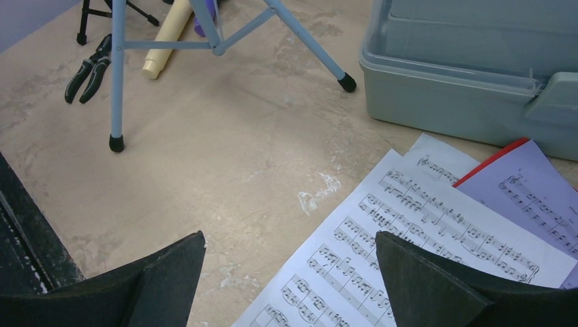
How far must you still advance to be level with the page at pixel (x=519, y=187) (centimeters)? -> ~13.9 cm.
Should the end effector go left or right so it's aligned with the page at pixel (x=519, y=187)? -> Right.
